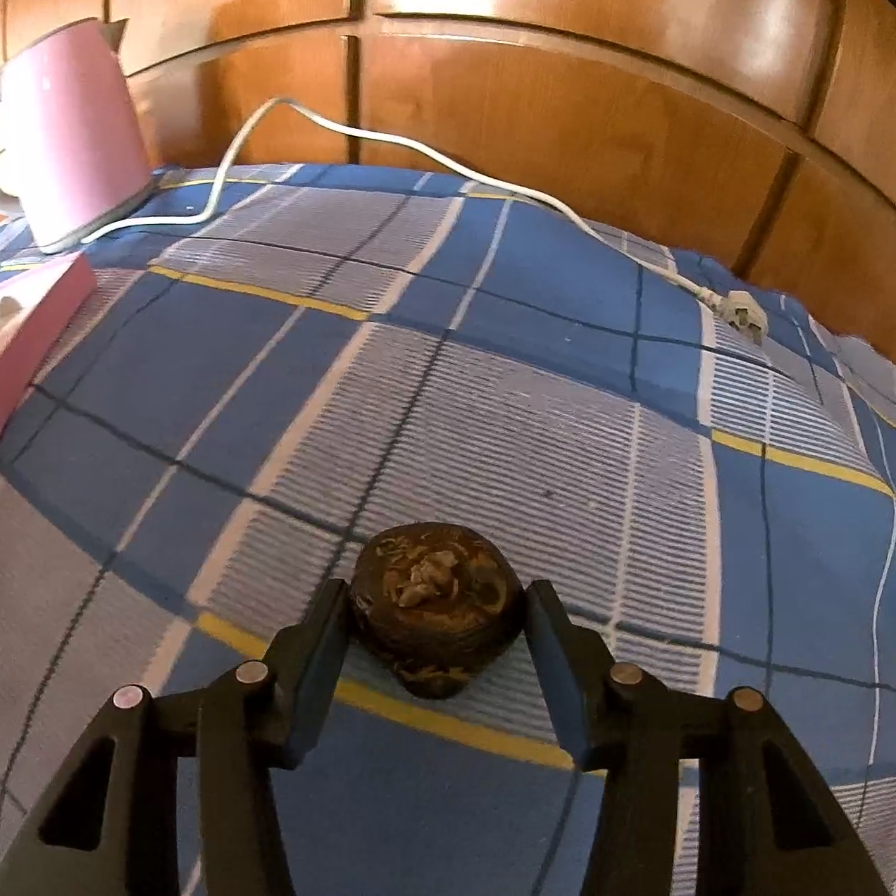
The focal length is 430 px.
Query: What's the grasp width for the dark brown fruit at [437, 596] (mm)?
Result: 43 millimetres
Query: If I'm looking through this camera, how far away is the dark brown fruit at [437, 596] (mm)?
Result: 104 millimetres
